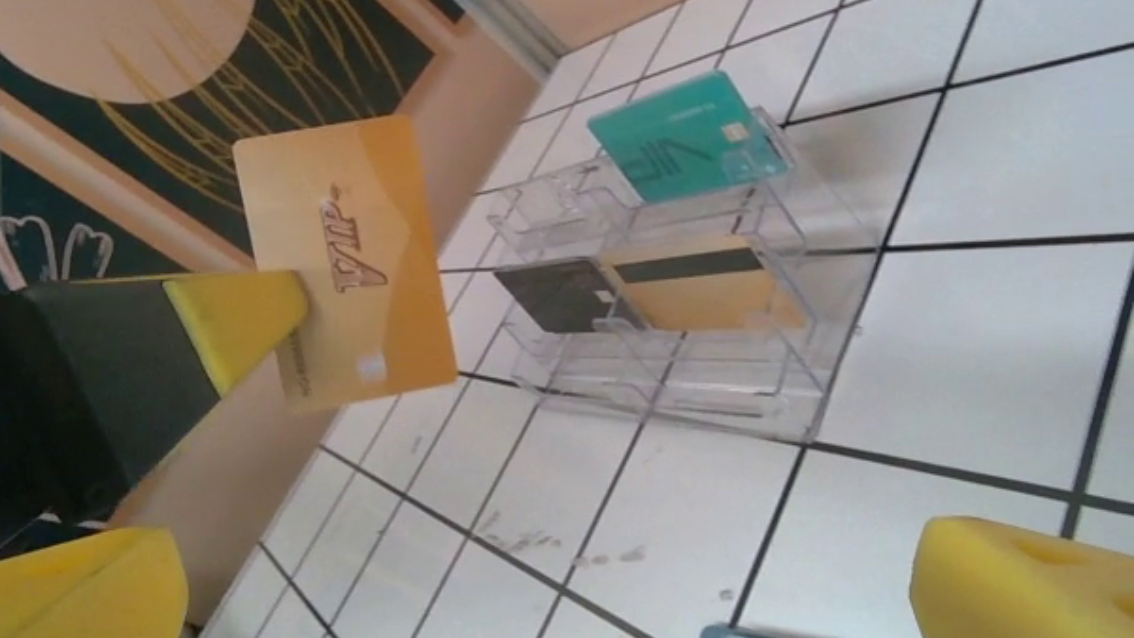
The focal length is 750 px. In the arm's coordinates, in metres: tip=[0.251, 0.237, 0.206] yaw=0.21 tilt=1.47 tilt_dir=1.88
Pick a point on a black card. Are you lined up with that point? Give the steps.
Black card: pixel (550, 293)
Where the gripper would land if lowered vertically: below the picture
Gap right in the picture: about -0.107 m
Gap up in the picture: about 0.291 m
Picture right, in the arm's axes = (cos(yaw), sin(yaw)) = (cos(0.21), sin(0.21)) = (0.978, 0.208)
Picture up, in the arm's axes = (-sin(yaw), cos(yaw)) = (-0.208, 0.978)
Move = gap right * picture right + gap up * picture up = -0.107 * (0.978, 0.208) + 0.291 * (-0.208, 0.978) = (-0.165, 0.262) m
Target = tip + move = (0.251, 0.237) + (-0.165, 0.262) = (0.086, 0.499) m
Distance to move = sqrt((-0.165)^2 + 0.262^2) = 0.310 m
Lined up (within 0.02 m)? 0.310 >= 0.02, so no
